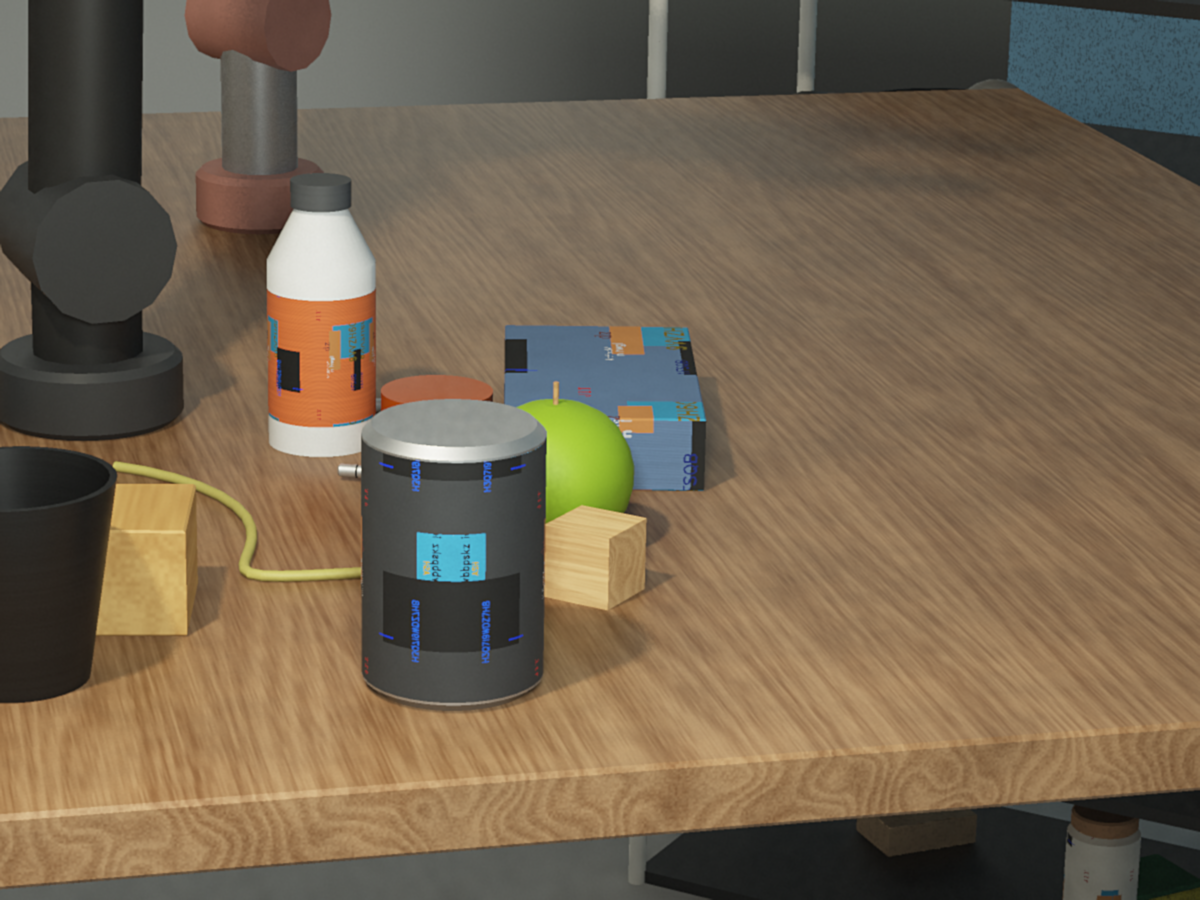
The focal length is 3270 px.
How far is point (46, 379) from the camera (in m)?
1.63
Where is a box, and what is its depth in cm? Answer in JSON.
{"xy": [623, 388], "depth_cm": 161.5}
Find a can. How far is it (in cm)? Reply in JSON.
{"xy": [453, 553], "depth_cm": 128.0}
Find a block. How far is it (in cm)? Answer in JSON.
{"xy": [595, 557], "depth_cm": 141.4}
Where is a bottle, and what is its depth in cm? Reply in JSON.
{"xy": [320, 323], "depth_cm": 159.9}
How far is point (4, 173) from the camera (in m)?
2.21
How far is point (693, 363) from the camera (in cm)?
166.1
